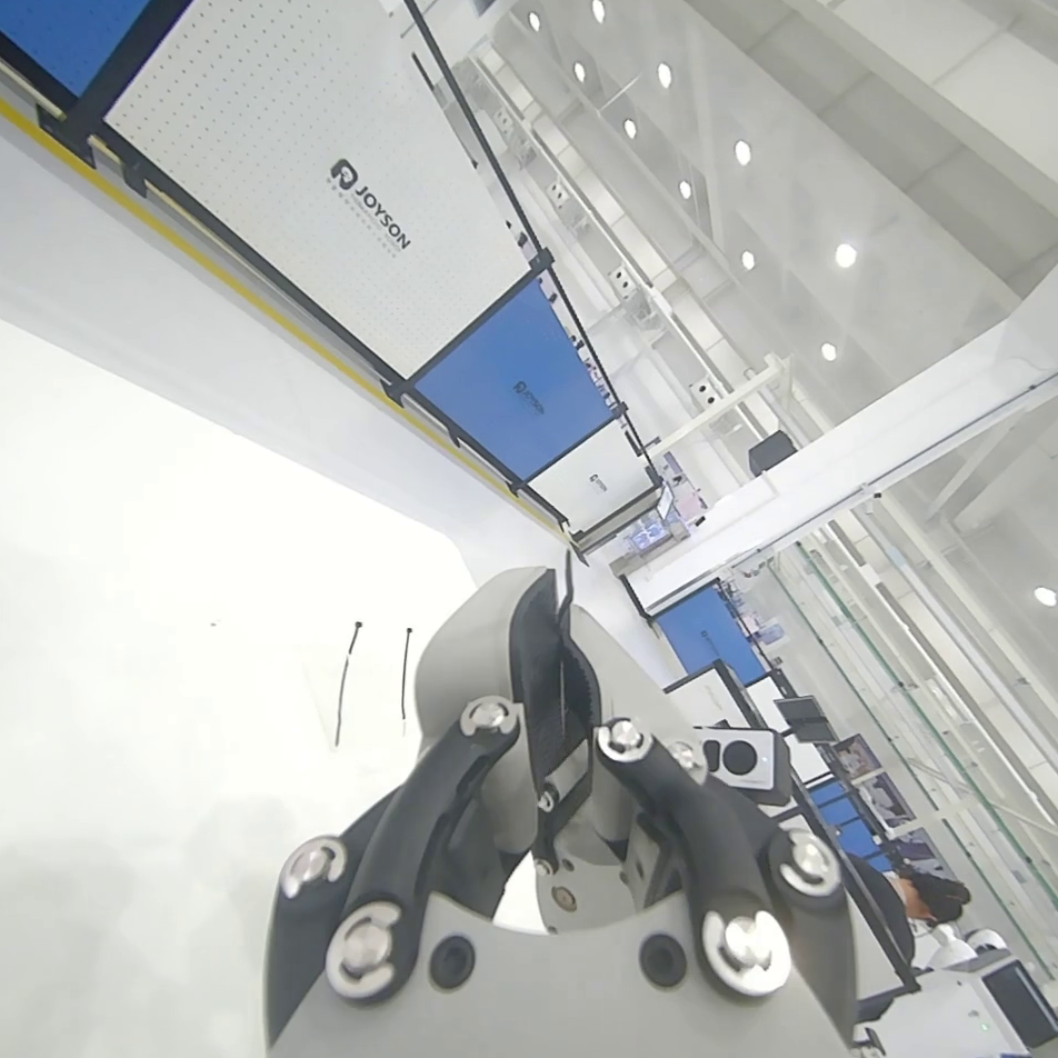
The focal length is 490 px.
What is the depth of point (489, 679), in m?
0.099
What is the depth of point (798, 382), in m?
4.494
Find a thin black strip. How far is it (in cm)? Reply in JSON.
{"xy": [540, 260], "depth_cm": 198.0}
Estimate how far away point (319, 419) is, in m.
1.602
